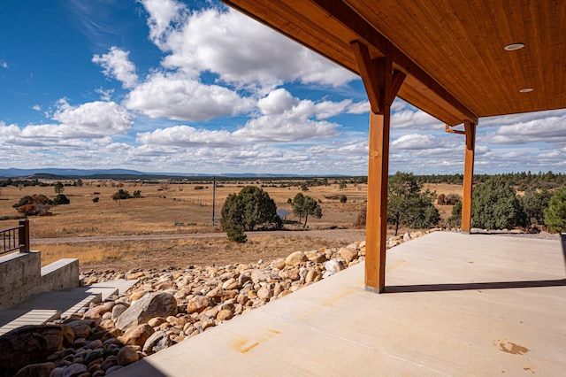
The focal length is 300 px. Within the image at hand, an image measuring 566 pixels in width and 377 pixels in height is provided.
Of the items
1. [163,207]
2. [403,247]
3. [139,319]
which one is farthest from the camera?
[163,207]

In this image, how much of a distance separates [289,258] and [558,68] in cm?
613

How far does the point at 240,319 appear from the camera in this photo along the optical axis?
11.2ft

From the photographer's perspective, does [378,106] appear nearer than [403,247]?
Yes

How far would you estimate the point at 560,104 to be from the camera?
24.3 ft

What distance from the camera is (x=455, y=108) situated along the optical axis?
6.93 m

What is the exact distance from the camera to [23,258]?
7.23m

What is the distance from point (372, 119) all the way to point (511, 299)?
310 cm

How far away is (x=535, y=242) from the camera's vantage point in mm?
7891

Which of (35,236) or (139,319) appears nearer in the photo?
(139,319)

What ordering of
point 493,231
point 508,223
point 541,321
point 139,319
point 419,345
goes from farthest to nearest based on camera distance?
point 508,223
point 493,231
point 139,319
point 541,321
point 419,345

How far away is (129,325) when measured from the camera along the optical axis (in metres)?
4.12

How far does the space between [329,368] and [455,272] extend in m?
3.81

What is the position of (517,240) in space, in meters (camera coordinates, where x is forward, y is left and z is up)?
(8.06, -6.37, -1.40)

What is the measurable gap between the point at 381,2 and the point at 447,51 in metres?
1.80

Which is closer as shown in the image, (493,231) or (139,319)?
(139,319)

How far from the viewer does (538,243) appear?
25.2 ft

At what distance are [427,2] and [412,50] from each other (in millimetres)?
1263

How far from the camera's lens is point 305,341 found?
293 cm

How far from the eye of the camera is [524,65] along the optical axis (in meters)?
4.89

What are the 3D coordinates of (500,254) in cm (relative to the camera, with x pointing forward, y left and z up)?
(652, -476, -145)

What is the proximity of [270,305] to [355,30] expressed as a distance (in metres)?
3.48

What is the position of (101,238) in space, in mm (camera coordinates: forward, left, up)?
(22609, 13827, -3802)
